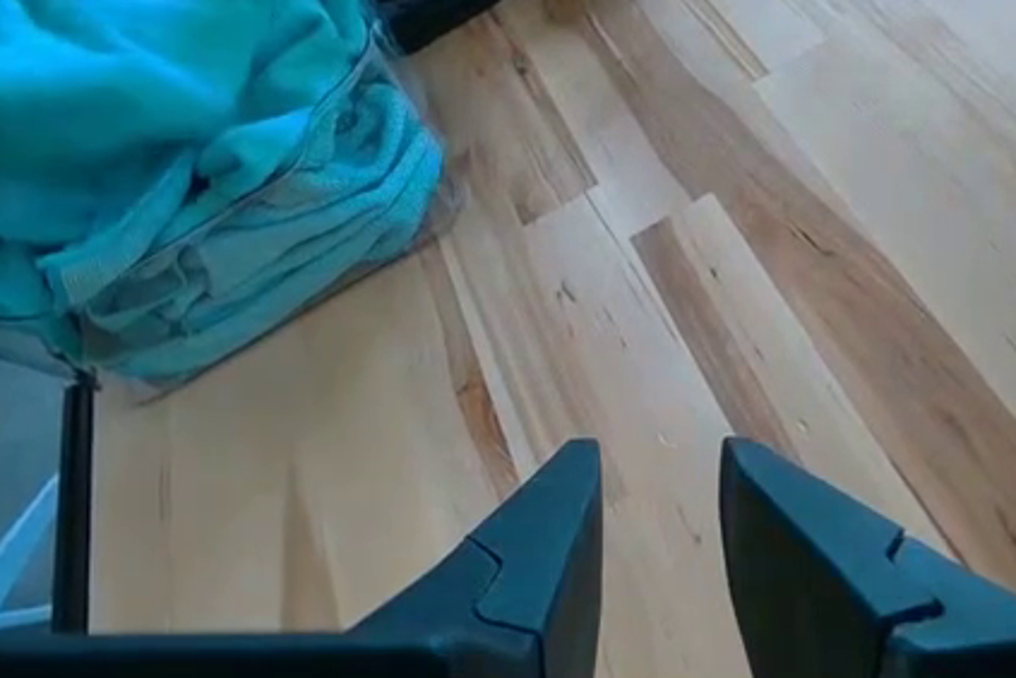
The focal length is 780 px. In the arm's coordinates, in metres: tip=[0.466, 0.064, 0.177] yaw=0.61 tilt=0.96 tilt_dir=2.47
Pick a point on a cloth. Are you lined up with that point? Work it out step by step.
Cloth: pixel (126, 92)
Spot straight below the gripper: (840, 667)
Gap right in the image ≈ -0.233 m
Gap up in the image ≈ 0.209 m
Image right, in the arm's axes = (cos(yaw), sin(yaw)) = (cos(0.61), sin(0.61)) = (0.820, 0.573)
Image up, in the arm's axes = (-sin(yaw), cos(yaw)) = (-0.573, 0.820)
Move = gap right * image right + gap up * image up = -0.233 * (0.820, 0.573) + 0.209 * (-0.573, 0.820) = (-0.311, 0.038) m
Goal = tip + move = (0.466, 0.064) + (-0.311, 0.038) = (0.155, 0.102) m
Distance to move = sqrt((-0.311)^2 + 0.038^2) = 0.313 m
Lined up (within 0.02 m)? 0.313 >= 0.02, so no
